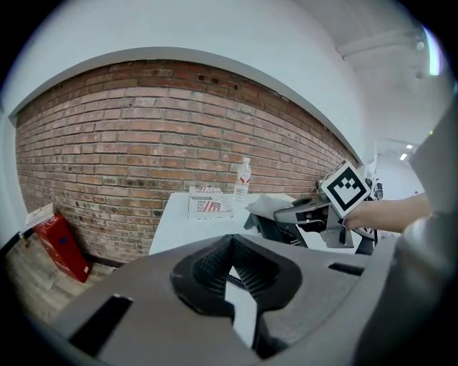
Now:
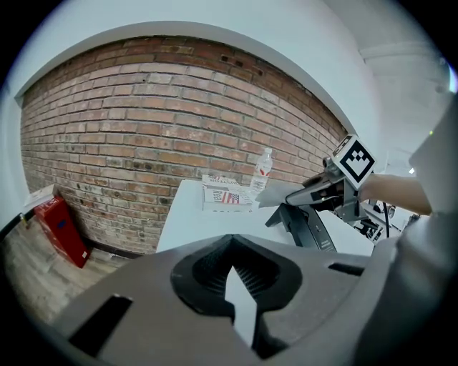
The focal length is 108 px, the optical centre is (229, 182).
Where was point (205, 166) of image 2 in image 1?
[191, 179]
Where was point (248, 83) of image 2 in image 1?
[225, 99]
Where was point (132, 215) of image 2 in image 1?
[129, 228]
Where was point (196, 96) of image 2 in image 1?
[178, 116]
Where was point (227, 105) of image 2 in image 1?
[207, 122]
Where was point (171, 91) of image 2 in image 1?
[155, 113]
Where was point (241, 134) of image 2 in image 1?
[222, 146]
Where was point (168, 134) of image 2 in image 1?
[156, 153]
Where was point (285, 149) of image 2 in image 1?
[266, 155]
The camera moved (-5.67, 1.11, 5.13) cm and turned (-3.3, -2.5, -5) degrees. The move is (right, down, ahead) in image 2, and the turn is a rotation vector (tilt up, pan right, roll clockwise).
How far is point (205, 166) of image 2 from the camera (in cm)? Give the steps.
Match in image 1: (191, 179)
Lens distortion: small
Without the rotation = (191, 179) rotated by (3.3, 2.5, 5) degrees = (197, 170)
Parallax in x = 197 - 205 = -8 px, too small to triangulate
Estimated depth ≈ 51.8 cm
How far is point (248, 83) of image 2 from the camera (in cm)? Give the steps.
Match in image 1: (225, 99)
Lens distortion: too large to triangulate
Estimated depth ≈ 42.0 cm
